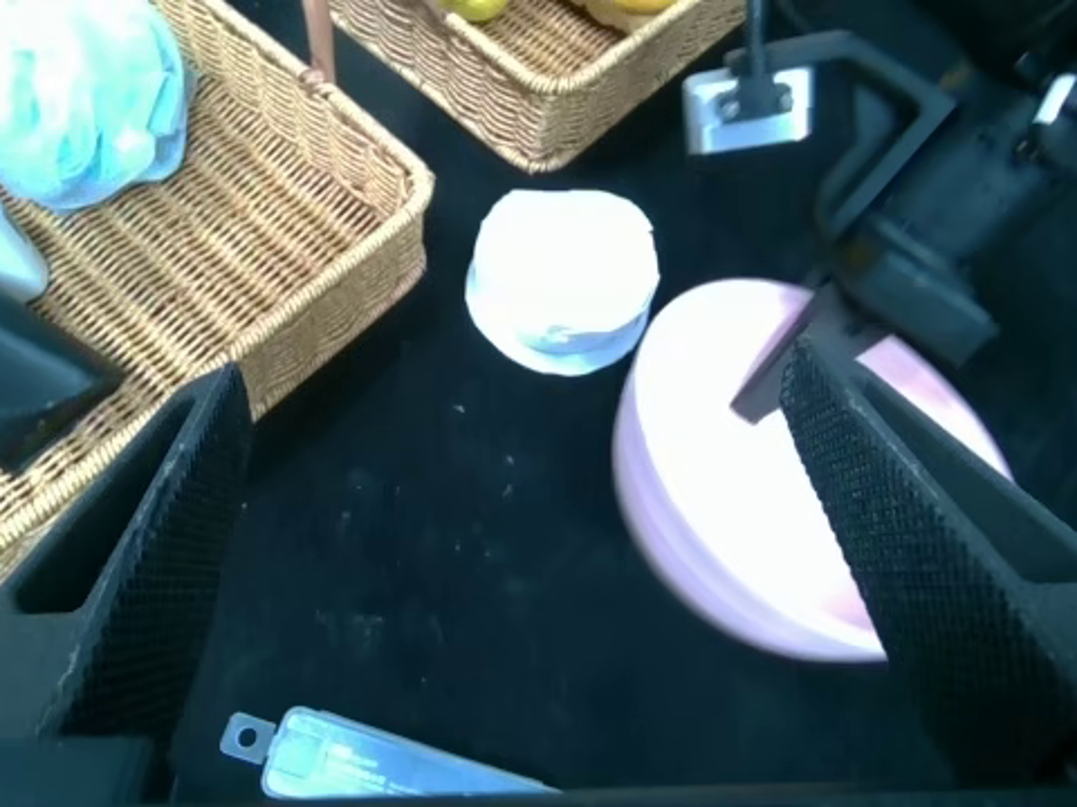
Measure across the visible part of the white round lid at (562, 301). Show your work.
Physical size ~ 10.0 cm
Opposite edges: (562, 191), (562, 375)
Size in the image = 375 - 191 = 184 px
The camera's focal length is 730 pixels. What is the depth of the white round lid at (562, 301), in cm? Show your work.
Depth = focal length * physical size / size in the image = 730 * 10.0 / 184 = 39.7 cm
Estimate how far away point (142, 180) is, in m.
0.364
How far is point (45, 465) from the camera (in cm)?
33.6
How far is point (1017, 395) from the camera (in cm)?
40.2
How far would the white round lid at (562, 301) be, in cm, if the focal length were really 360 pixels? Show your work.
Depth = focal length * physical size / size in the image = 360 * 10.0 / 184 = 19.6 cm
